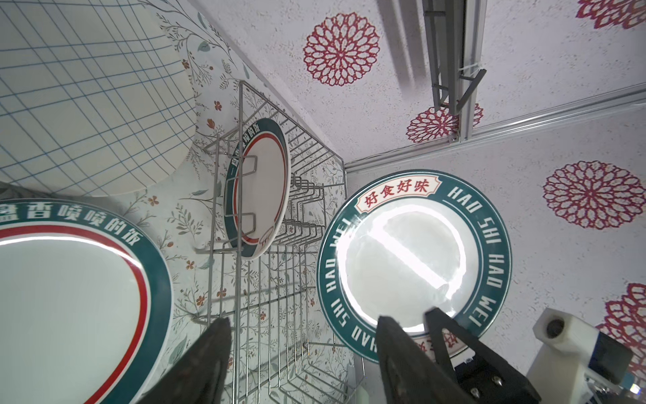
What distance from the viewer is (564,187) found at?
1.993 feet

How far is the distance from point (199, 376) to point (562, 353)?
0.983 ft

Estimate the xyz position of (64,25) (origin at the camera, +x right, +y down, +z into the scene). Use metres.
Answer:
(-0.247, -0.171, 0.233)

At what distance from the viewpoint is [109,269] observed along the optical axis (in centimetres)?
23.3

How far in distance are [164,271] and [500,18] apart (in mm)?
693

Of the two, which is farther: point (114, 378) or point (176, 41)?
point (176, 41)

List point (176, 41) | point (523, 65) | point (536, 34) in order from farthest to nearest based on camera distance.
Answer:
point (523, 65)
point (536, 34)
point (176, 41)

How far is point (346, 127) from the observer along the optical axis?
2.469 ft

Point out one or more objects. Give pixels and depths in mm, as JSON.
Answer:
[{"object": "grid-lined plate", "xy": [87, 104], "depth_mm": 239}, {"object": "green-rimmed plate", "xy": [414, 266], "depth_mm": 230}]

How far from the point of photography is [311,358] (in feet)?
1.696

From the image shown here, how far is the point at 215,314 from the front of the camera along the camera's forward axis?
1.096 ft

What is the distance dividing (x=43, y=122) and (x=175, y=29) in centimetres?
23.2

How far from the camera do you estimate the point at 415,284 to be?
230 mm

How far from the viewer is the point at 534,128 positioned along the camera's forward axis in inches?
26.32

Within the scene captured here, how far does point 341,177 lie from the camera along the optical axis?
856mm

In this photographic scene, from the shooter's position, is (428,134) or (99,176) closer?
(99,176)

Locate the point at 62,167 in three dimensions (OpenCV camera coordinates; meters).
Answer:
(-0.231, -0.030, 0.216)

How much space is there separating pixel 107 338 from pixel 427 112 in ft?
2.675
